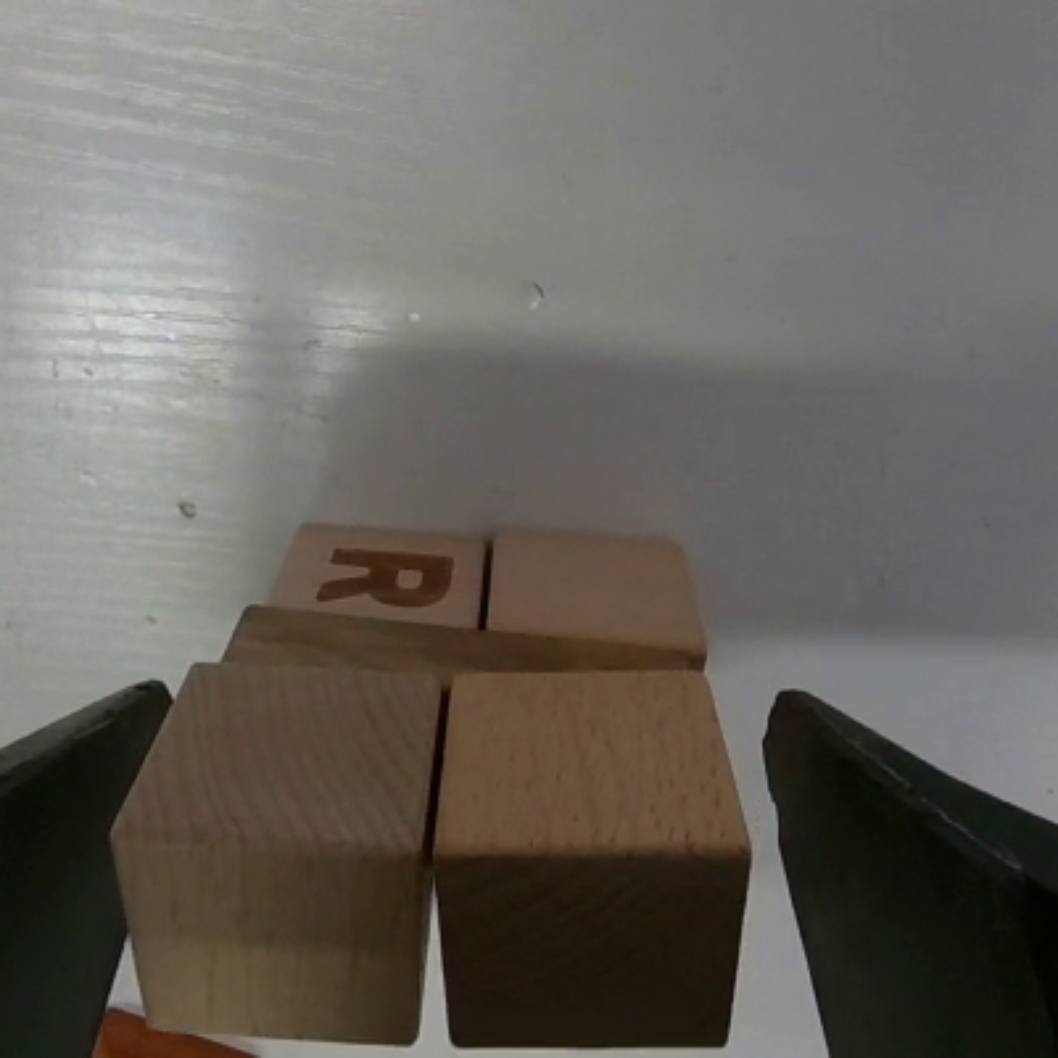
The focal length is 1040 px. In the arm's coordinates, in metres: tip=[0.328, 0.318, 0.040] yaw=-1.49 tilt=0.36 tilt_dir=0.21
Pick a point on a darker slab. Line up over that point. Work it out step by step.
Darker slab: at (352, 639)
Going straight down, the gripper lands at: (467, 714)
Offset right in the image ≈ -0.013 m
Offset up in the image ≈ 0.018 m
Image right, in the arm's axes = (cos(yaw), sin(yaw)) = (cos(-1.49), sin(-1.49)) = (0.081, -0.997)
Image up, in the arm's axes = (-sin(yaw), cos(yaw)) = (0.997, 0.081)
Move = offset right × image right + offset up × image up = -0.013 × (0.081, -0.997) + 0.018 × (0.997, 0.081) = (0.017, 0.014) m
New position = tip + move = (0.328, 0.318) + (0.017, 0.014) = (0.345, 0.332) m
Length of the move = √(0.017² + 0.014²) = 0.022 m
Lined up before the move (within 0.02 m)? 0.022 ≥ 0.02, so no
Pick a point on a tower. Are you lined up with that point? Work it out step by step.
Tower: at (431, 858)
Going straight down, the gripper lands at: (467, 714)
Offset right in the image ≈ 0.001 m
Offset up in the image ≈ 0.014 m, after correcting for the viewing angle (in raw pixels, the point is below the landing spot)
Image right, in the arm's axes = (cos(yaw), sin(yaw)) = (cos(-1.49), sin(-1.49)) = (0.081, -0.997)
Image up, in the arm's axes = (-sin(yaw), cos(yaw)) = (0.997, 0.081)
Move = offset right × image right + offset up × image up = 0.001 × (0.081, -0.997) + 0.014 × (0.997, 0.081) = (0.014, 0.000) m
New position = tip + move = (0.328, 0.318) + (0.014, 0.000) = (0.342, 0.318) m
Length of the move = √(0.014² + 0.000²) = 0.014 m
Lined up (within 0.02 m)? 0.014 < 0.02, so yes
